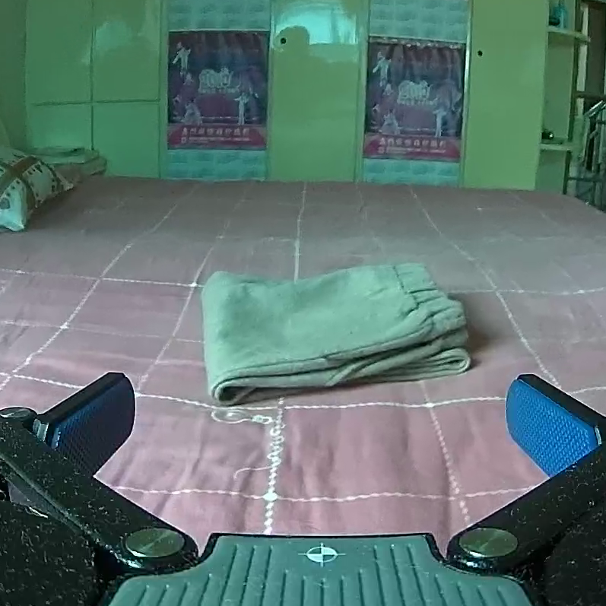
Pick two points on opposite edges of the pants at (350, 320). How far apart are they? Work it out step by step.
True size ≈ 30.0 cm
Edge pixels: (203, 342), (462, 305)
Size in pixels = √((462 - 203)² + (342 - 305)²) = 262 px
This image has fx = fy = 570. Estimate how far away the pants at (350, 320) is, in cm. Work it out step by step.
Depth = focal length · true size / size in pixels = 570 · 30.0 / 262 = 65.3 cm
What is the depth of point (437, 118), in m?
2.144
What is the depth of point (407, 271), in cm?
74.0
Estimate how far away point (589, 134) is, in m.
4.371
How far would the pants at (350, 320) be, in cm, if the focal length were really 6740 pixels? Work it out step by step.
Depth = focal length · true size / size in pixels = 6740 · 30.0 / 262 = 771.8 cm
